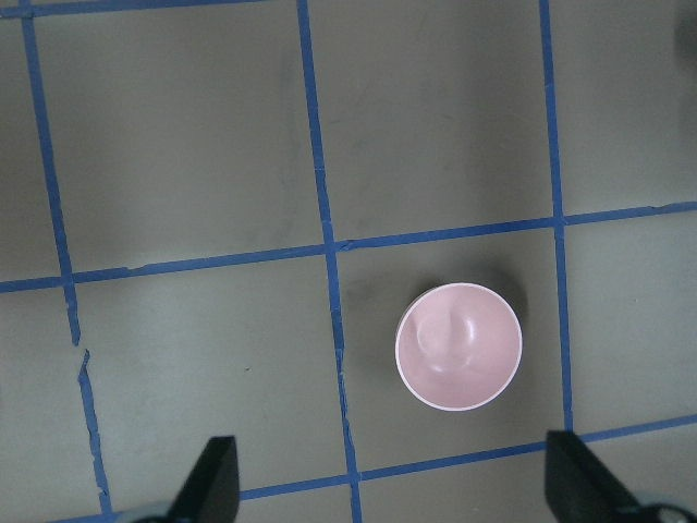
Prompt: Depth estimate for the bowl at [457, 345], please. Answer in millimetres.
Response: 512 mm

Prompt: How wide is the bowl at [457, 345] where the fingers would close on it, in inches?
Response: 4.6 in

